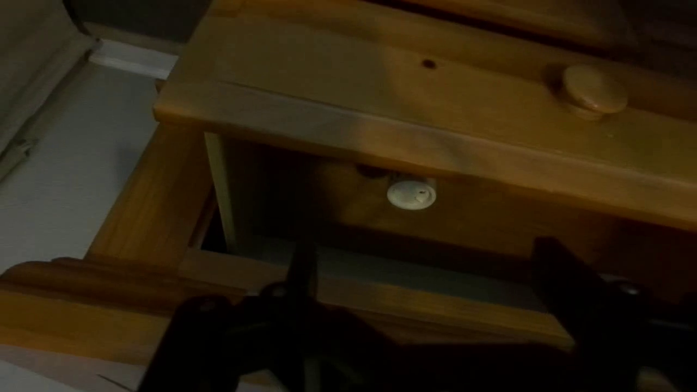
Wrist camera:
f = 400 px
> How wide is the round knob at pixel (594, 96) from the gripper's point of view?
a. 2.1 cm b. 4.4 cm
b
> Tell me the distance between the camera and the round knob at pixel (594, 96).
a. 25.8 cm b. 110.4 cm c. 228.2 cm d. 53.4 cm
a
